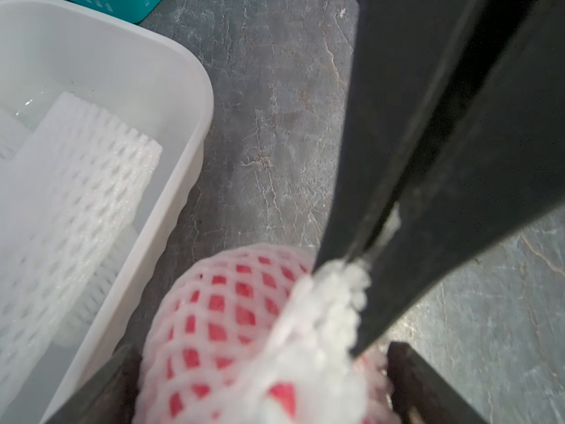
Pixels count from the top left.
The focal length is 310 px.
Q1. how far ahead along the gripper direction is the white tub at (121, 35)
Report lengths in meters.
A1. 0.145m or so.

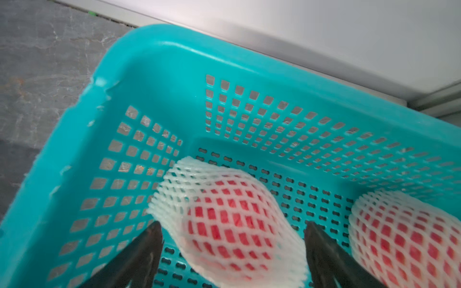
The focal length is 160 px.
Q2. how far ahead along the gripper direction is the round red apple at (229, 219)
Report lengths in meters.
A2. 0.010m or so.

